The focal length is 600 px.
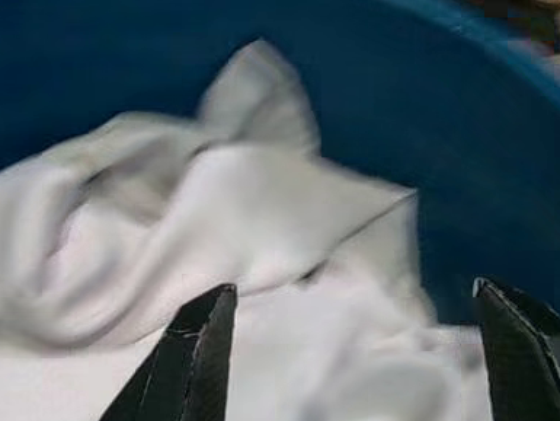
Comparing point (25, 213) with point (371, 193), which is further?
point (371, 193)

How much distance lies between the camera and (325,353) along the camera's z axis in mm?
220

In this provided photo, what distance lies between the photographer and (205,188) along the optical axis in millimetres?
257

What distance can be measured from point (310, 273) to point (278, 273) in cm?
2.3

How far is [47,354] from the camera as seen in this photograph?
0.686 feet

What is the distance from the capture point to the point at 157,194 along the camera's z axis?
0.892 ft

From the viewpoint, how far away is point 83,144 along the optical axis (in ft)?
0.87

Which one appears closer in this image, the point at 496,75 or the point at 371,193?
the point at 496,75

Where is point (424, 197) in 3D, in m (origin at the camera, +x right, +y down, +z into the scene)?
(0.072, -0.006, 0.298)

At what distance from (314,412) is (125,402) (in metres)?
0.14

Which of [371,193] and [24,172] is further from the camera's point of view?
[371,193]

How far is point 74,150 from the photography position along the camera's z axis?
0.26 m

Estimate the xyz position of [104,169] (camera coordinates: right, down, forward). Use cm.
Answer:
(-7.8, -1.8, 26.4)

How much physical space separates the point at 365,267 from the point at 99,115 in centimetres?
14.4

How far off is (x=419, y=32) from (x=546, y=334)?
0.637 feet

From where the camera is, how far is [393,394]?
207mm

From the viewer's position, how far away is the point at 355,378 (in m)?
0.21

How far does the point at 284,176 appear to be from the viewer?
0.29 m

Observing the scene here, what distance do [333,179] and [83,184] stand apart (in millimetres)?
118

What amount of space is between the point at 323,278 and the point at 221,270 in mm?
52

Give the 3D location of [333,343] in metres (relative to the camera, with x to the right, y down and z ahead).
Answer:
(0.020, 0.050, 0.223)
